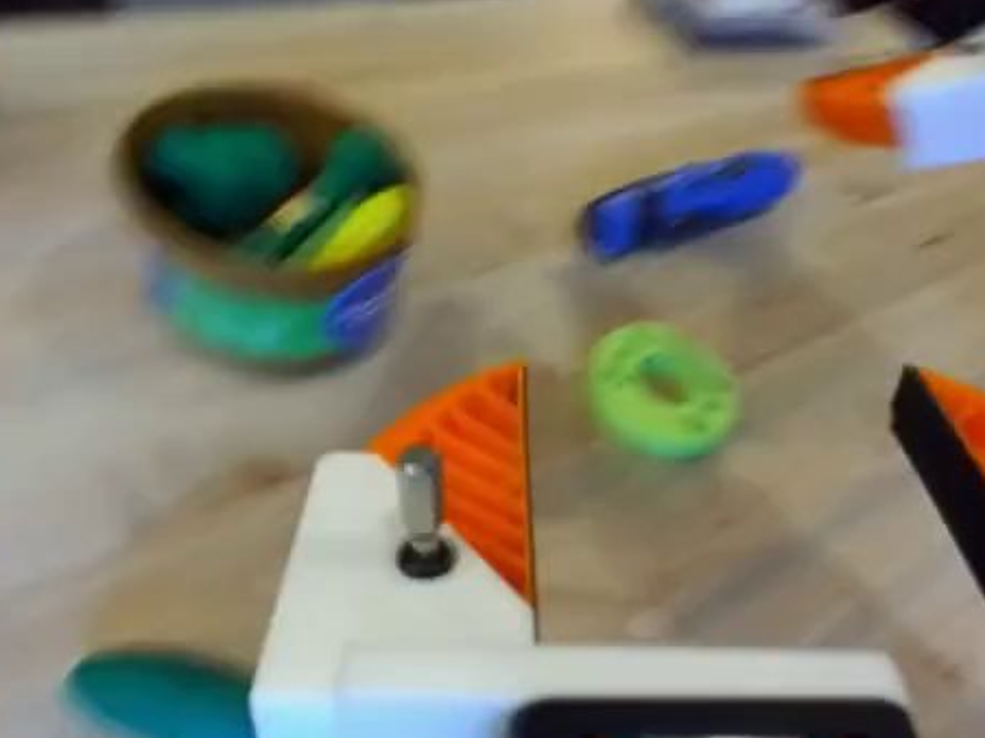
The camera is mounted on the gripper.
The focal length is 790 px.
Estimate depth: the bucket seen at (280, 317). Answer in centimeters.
36.9 cm

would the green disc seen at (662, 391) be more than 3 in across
yes

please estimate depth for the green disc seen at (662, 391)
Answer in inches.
19.0 in

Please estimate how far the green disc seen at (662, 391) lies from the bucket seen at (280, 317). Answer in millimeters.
230 mm

